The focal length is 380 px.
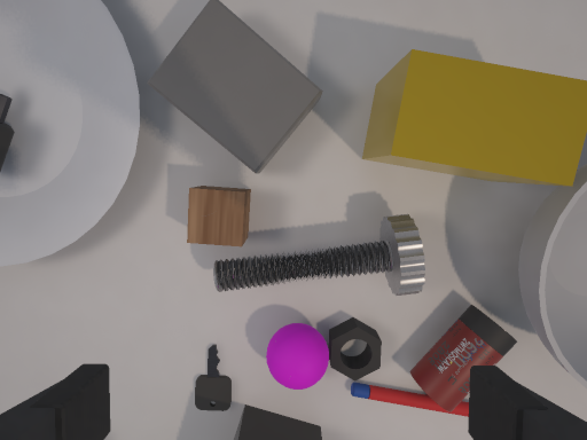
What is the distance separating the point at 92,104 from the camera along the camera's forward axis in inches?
9.17

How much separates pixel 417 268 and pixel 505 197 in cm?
9.2

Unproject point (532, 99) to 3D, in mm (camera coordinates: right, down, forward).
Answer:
(108, -55, 171)

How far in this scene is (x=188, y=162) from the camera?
0.804 feet

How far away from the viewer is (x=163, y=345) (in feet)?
0.857

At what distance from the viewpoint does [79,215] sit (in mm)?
232

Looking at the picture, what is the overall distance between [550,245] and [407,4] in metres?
0.163

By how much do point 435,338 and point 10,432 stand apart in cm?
24.5

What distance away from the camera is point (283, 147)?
0.244 metres

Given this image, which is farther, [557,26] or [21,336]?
[21,336]

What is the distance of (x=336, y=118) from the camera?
242mm

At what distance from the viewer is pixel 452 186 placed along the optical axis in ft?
0.814

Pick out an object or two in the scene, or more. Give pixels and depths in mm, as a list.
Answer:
- block [478, 120]: 173 mm
- key [213, 386]: 262 mm
- cube [218, 215]: 218 mm
- bolt [337, 261]: 224 mm
- ball [297, 355]: 223 mm
- nut [361, 360]: 255 mm

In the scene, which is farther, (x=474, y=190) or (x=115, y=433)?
(x=115, y=433)

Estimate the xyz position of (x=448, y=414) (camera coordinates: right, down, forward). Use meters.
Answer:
(0.110, 0.138, 0.270)

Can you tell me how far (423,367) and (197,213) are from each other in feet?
0.563

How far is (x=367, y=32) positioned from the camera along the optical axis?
0.235 meters
